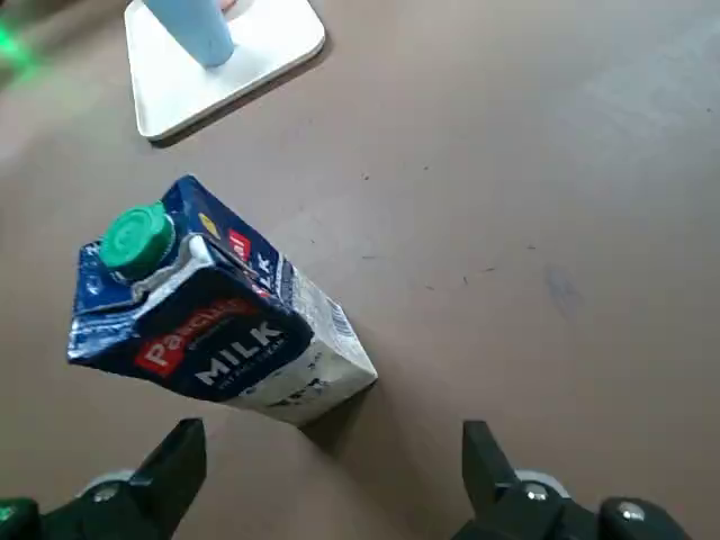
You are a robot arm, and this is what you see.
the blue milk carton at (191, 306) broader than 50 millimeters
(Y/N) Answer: Y
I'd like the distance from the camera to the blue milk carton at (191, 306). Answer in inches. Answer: 6.6
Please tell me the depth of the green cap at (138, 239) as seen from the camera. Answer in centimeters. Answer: 18.2
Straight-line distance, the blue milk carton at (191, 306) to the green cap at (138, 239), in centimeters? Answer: 4.1
